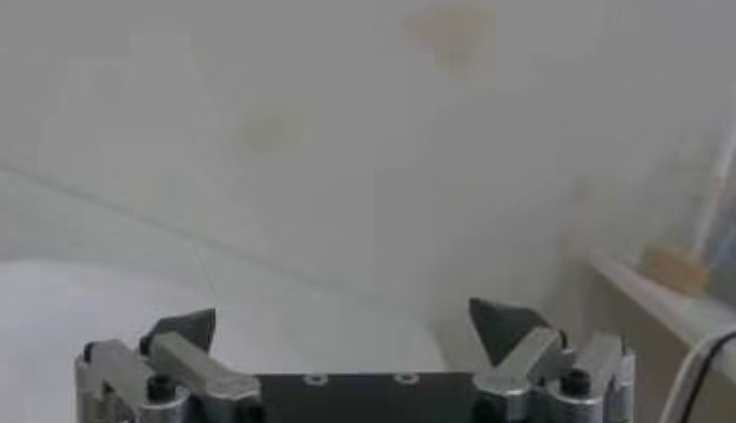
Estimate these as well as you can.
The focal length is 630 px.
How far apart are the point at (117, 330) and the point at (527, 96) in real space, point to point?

49.2 centimeters

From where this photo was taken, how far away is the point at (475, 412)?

15.9 centimeters

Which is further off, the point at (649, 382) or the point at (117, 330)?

the point at (649, 382)

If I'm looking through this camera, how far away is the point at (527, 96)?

71.0 centimeters

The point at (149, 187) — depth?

69.5 centimeters

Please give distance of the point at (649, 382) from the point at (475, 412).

65.5 centimeters

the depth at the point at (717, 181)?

68.1 centimeters

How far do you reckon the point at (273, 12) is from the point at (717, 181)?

49.9 centimeters

